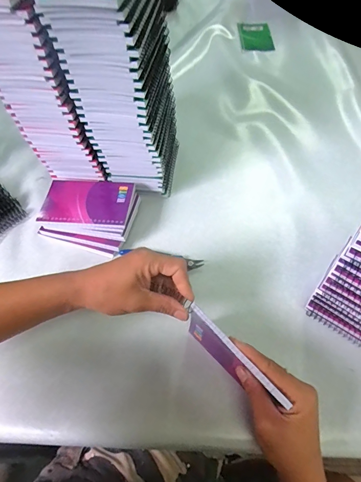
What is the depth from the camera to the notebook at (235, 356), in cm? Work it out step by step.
Opposite edges: (188, 307), (288, 410)
Actual span across the view ~ 15.6 cm
Span in pixels = sqrt((288 - 188)**2 + (410 - 307)**2) = 144 px
Focal length ~ 310 px
Distance from the camera = focal length * actual span / span in pixels = 310 * 15.6 / 144 = 33.6 cm
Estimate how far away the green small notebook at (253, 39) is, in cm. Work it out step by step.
Opposite edges: (239, 37), (272, 37)
Actual span across the view ~ 8.0 cm
Span in pixels = 272 - 239 = 33 px
Distance from the camera = focal length * actual span / span in pixels = 310 * 8.0 / 33 = 75.2 cm
